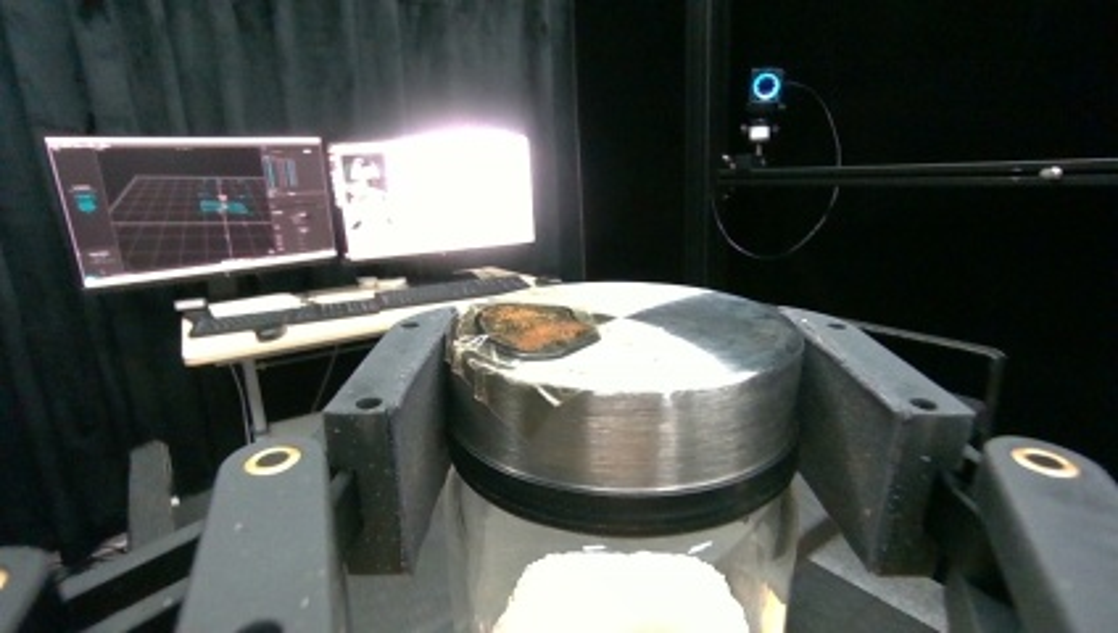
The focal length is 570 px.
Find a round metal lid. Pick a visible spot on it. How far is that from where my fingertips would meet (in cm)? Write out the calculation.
Where the fingertips would meet: pixel (608, 355), depth ≈ 11.4 cm
Round metal lid: pixel (642, 415), depth ≈ 7.2 cm
Forward = object depth - fingertip depth = 7.2 - 11.4 = -4.2 cm
Right of the fingertips ≈ 0.1 cm
Down from the fingertips ≈ 0.5 cm
Straight-line distance = √(forward² + right² + down²) = √((-4.2)² + 0.1² + 0.5²) = 4.2 cm
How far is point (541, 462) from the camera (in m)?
0.07
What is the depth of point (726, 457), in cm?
7.5
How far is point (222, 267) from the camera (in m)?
1.48
